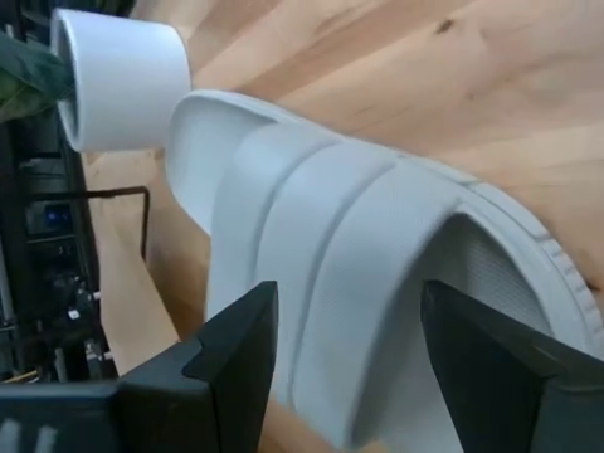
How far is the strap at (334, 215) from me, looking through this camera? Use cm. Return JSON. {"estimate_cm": 11.7}
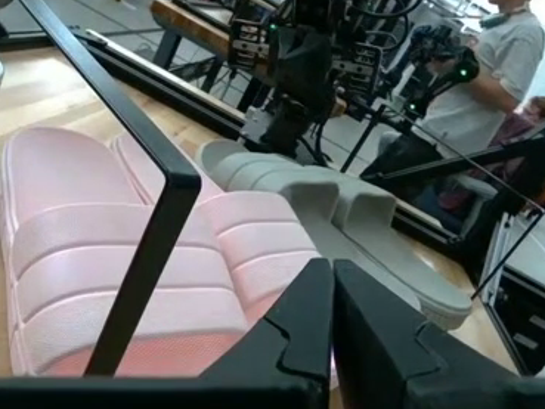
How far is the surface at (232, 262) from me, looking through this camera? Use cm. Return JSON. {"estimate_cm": 27.1}
